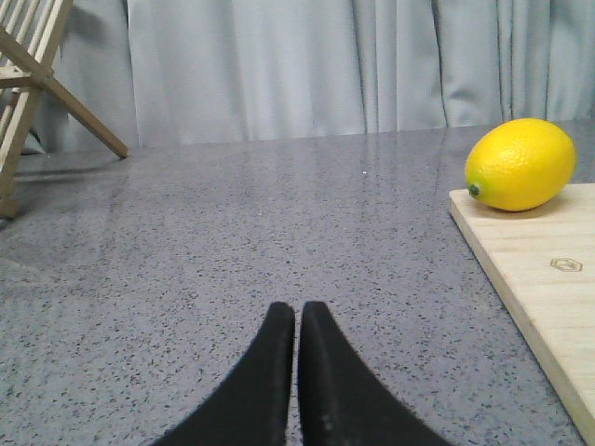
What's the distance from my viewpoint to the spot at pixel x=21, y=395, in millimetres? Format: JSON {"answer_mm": 248}
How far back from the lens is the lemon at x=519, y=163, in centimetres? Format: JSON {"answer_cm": 32.1}
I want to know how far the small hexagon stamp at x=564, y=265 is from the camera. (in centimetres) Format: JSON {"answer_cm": 27.8}
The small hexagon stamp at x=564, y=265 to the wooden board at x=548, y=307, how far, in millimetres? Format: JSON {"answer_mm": 49}
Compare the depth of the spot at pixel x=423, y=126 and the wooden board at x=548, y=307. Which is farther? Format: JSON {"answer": "spot at pixel x=423, y=126"}
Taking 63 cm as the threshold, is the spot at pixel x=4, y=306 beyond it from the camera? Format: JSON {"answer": false}
